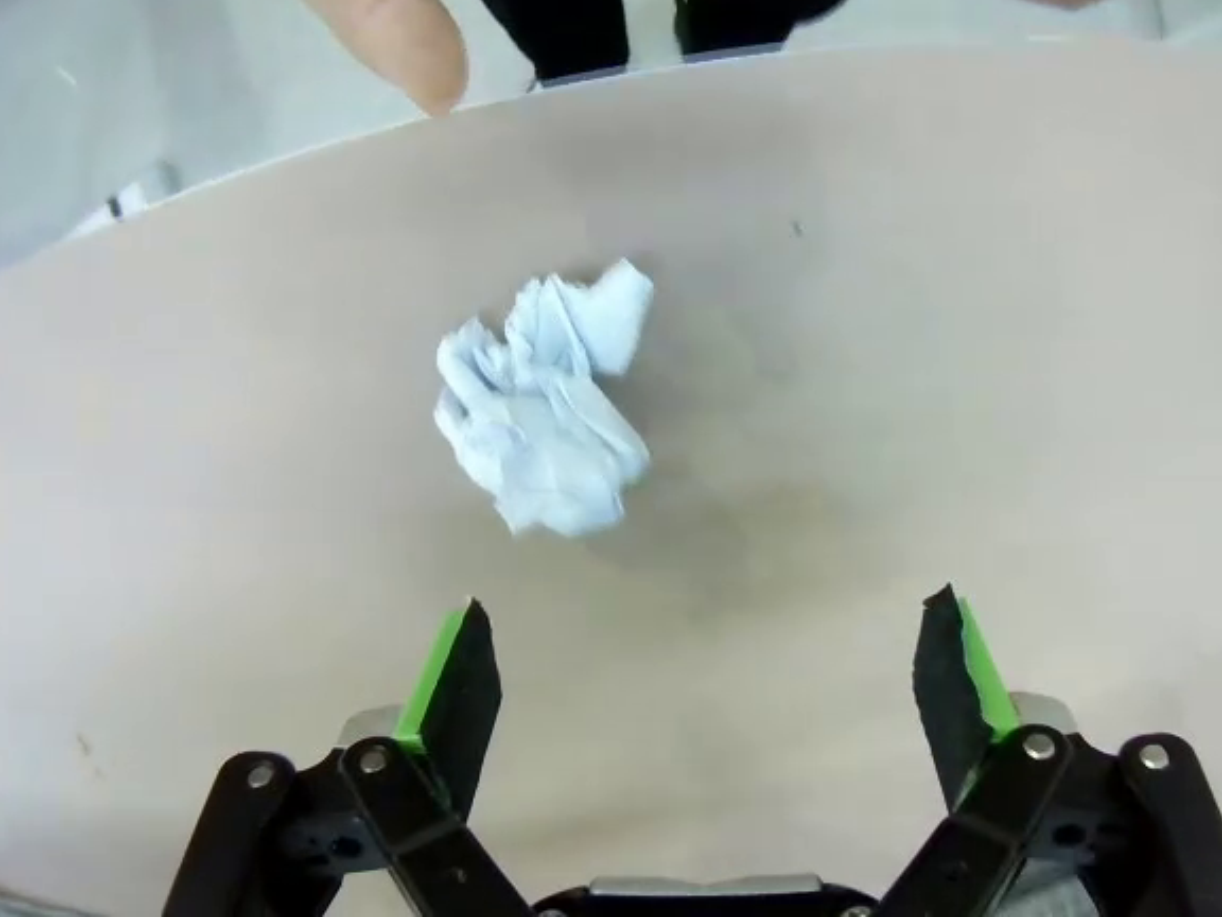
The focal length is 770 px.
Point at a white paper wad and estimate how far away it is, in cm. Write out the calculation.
Position in the image: (539, 410)
Endpoints: (540, 527), (544, 278)
Apparent size = sqrt((544 - 540)^2 + (527 - 278)^2) = 249 px
Real size: about 5.7 cm
Distance = focal length * real size / apparent size = 770 * 5.7 / 249 = 17.6 cm
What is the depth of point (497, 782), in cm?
21.1
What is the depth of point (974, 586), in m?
0.208
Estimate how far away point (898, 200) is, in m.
0.190
